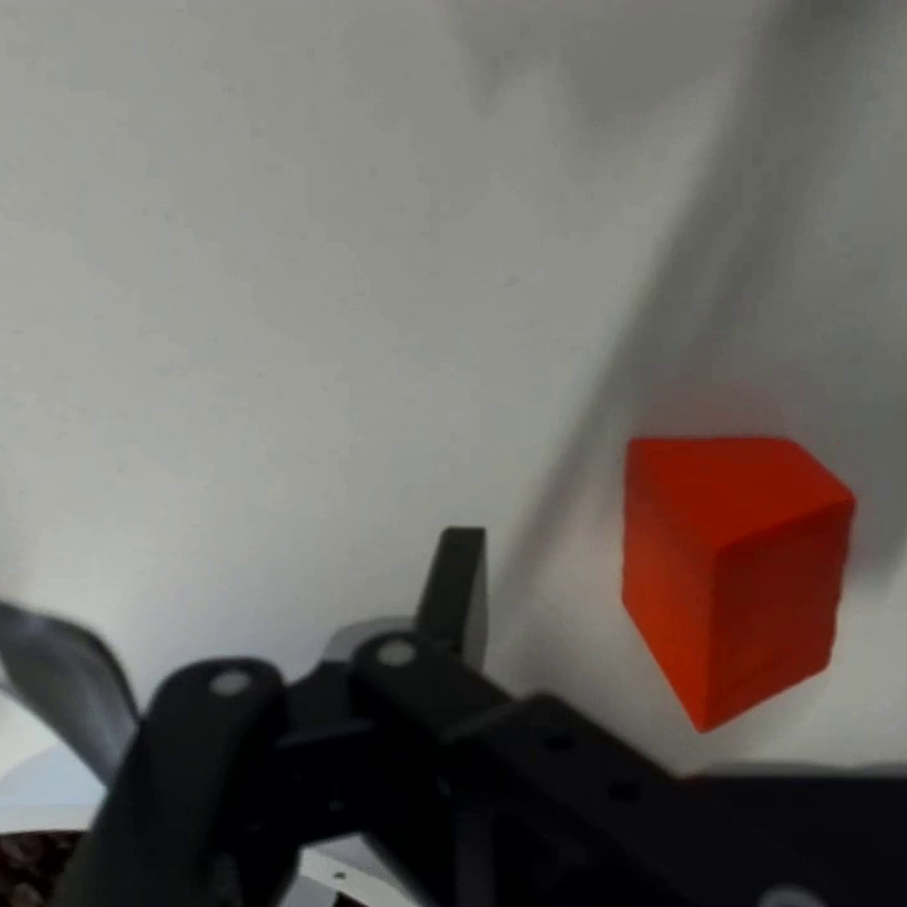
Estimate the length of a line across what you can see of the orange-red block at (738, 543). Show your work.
Physical size ≈ 5.2 cm
Edges: (734, 717), (741, 437)
Apparent size = √((741 − 734)² + (717 − 437)²) = 280 px
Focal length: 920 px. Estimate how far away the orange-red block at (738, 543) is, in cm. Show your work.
Distance = focal length × physical size / apparent size = 920 × 5.2 / 280 = 17.1 cm
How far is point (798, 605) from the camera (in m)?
0.162
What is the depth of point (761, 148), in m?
0.157
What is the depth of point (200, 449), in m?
0.182
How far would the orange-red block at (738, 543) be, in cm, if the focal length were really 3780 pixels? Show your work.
Distance = focal length × physical size / apparent size = 3780 × 5.2 / 280 = 70.2 cm
